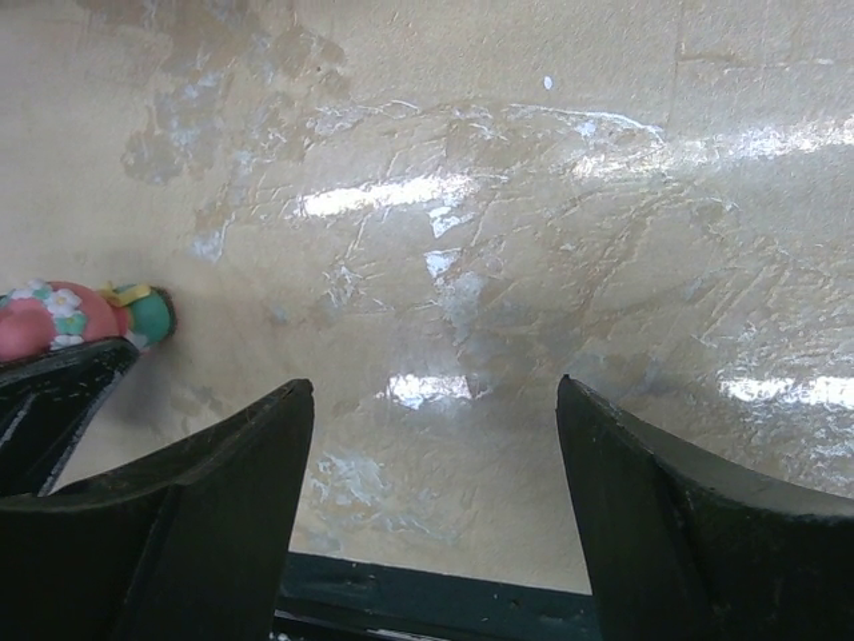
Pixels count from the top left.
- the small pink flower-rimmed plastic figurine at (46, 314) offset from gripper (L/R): 14.4 centimeters to the left
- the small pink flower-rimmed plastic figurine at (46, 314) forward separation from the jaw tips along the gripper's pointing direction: 4.5 centimeters
